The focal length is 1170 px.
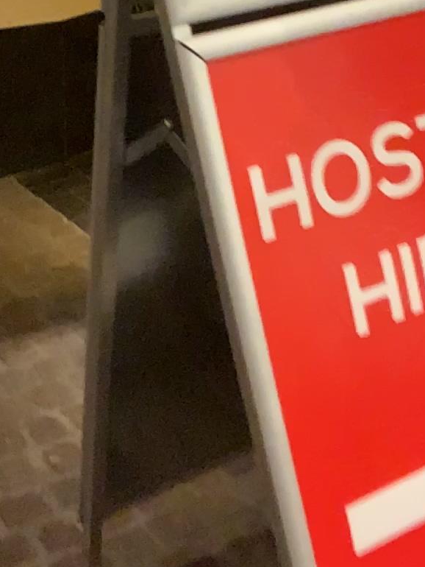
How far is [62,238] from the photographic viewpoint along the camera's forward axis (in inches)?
130

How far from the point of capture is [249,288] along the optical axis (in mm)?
1342

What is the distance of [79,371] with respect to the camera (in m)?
2.57

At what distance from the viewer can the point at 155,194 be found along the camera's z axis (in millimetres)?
2608

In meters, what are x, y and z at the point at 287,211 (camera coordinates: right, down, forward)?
(0.09, -0.08, 1.37)

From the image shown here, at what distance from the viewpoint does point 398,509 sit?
1489 mm

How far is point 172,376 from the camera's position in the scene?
232 cm

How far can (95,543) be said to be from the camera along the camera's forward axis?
6.83ft

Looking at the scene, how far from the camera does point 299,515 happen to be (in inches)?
55.3

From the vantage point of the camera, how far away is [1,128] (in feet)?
11.9

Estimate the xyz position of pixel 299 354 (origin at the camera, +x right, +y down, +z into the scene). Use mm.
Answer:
(100, 81, 1392)
